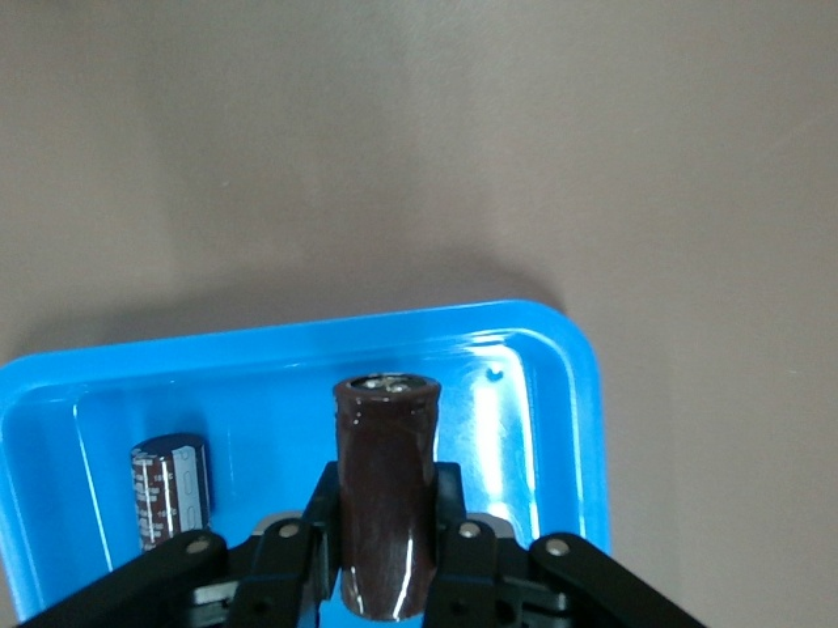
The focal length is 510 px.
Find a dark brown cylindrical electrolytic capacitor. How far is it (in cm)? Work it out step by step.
Pixel: (385, 503)
Edges: (339, 497), (436, 497)
Size in the image = 436 − 339 = 97 px
Real size ≈ 2.6 cm
Depth = focal length × real size ÷ size in the image = 510 × 2.6 ÷ 97 = 13.7 cm
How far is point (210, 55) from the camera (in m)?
0.217
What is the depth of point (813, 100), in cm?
21.9
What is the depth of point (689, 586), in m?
0.253
